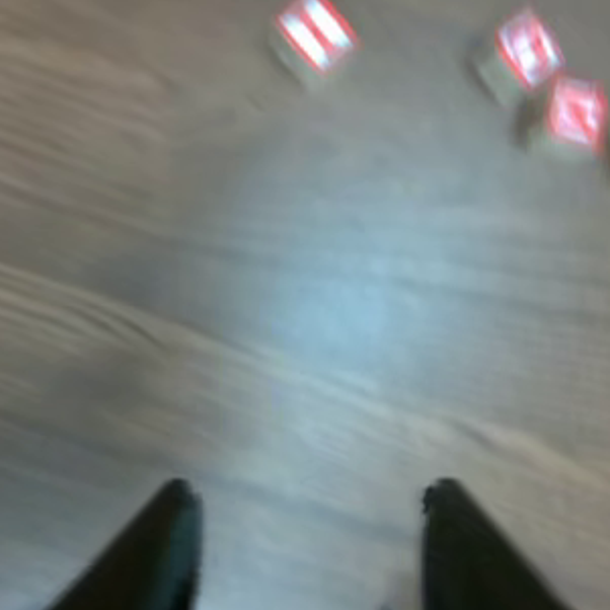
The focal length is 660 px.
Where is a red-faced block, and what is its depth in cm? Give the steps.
Pixel: (517, 59)
Endpoints: (496, 31), (540, 87)
Size in the image = sqrt((540 - 496)^2 + (87 - 31)^2) = 71 px
Real size: about 3.8 cm
Distance from the camera = focal length * real size / size in the image = 660 * 3.8 / 71 = 35.3 cm
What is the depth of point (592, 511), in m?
0.381
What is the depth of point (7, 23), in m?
0.345
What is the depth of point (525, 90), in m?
0.353
